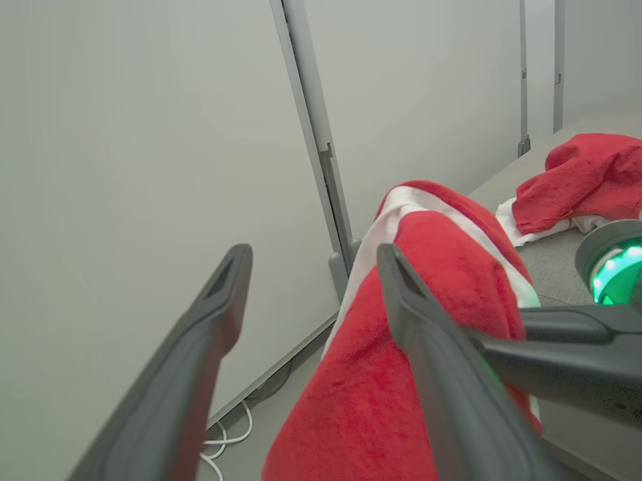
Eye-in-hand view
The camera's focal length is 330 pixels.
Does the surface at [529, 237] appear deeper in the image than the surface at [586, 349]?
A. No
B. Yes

B

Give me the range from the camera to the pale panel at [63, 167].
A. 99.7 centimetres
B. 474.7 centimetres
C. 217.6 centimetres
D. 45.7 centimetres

D

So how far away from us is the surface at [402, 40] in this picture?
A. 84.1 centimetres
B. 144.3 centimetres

A

